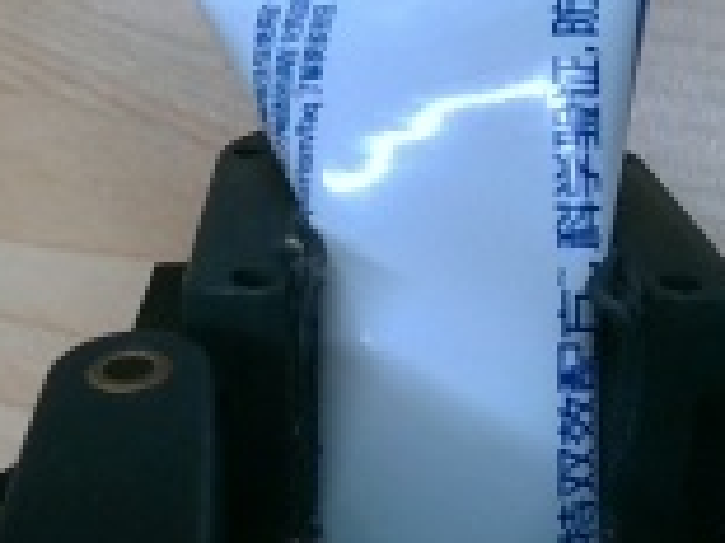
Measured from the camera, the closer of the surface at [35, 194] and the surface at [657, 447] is the surface at [657, 447].
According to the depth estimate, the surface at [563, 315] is 0.079 metres from the camera.
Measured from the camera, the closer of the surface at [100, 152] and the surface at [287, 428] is the surface at [287, 428].
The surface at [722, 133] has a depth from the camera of 0.138 metres.
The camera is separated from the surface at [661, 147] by 0.139 metres.
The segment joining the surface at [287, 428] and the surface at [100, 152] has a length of 0.081 metres.
